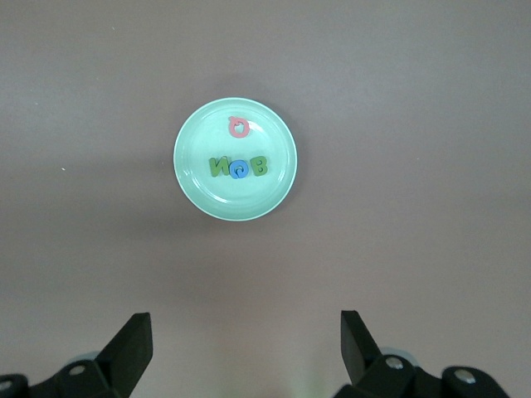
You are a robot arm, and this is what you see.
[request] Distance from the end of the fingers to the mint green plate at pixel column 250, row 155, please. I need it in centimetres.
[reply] roughly 39.3 cm
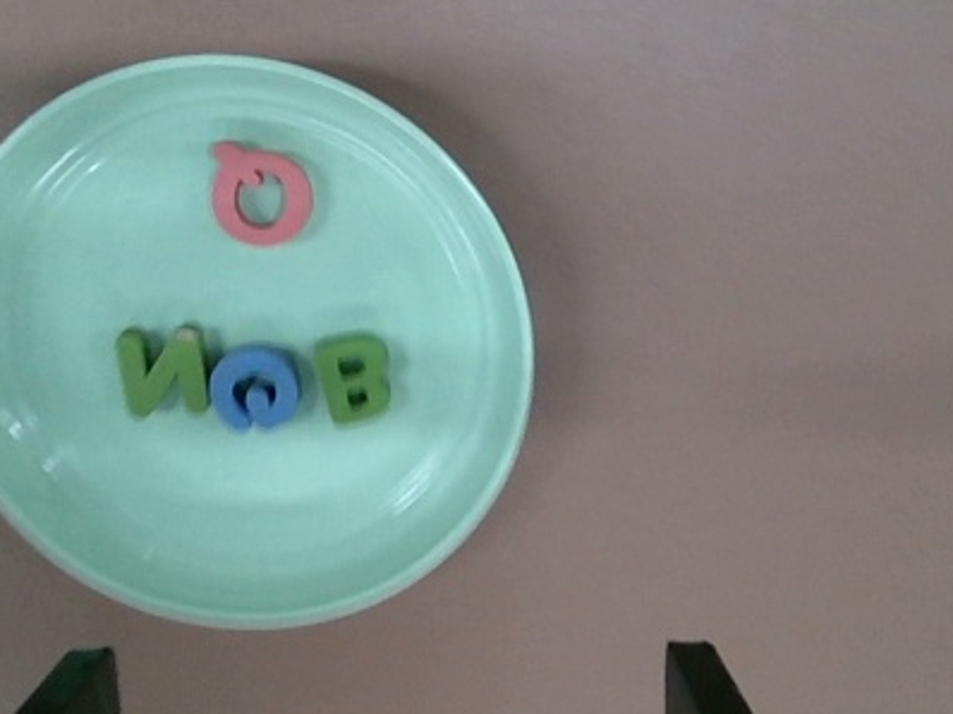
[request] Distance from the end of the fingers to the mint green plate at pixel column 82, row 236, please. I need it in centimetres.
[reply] roughly 20.8 cm
